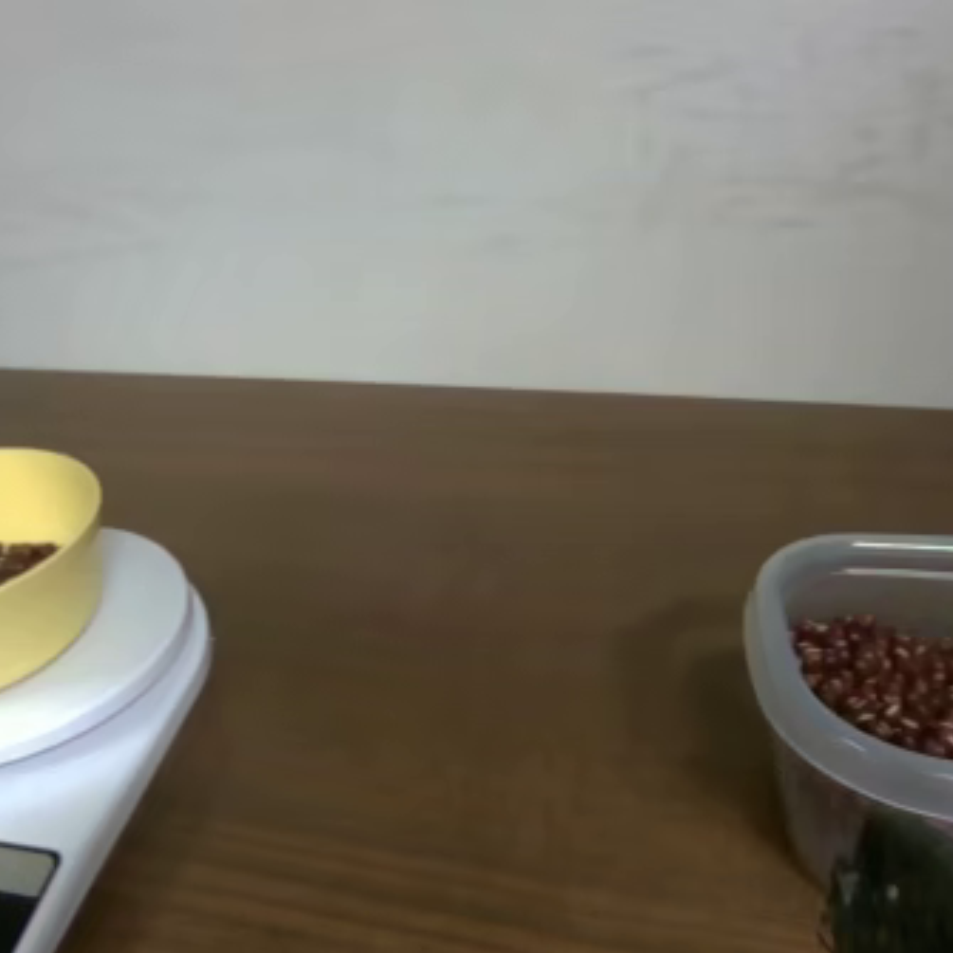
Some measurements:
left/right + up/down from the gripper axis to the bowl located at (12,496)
Move 16.7 centimeters left and 8.1 centimeters down.

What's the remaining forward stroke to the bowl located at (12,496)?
27.4 centimeters ahead.

